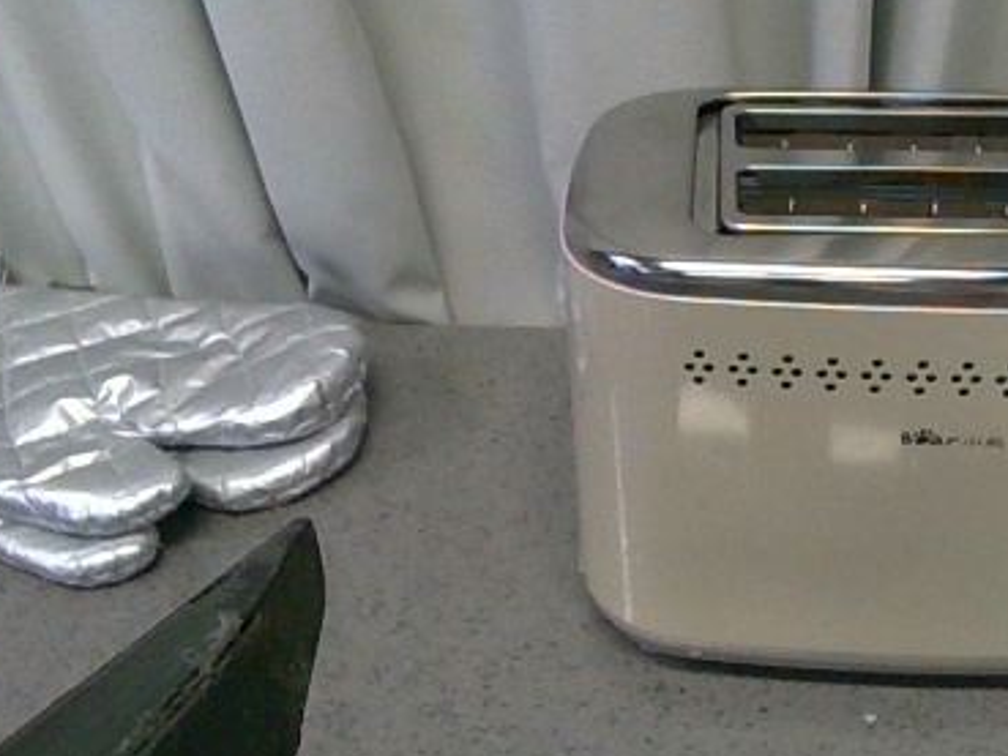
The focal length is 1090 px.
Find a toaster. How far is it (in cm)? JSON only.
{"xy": [946, 372], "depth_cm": 32.5}
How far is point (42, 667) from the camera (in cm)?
41.7
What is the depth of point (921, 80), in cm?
55.0
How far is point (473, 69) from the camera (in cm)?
57.7
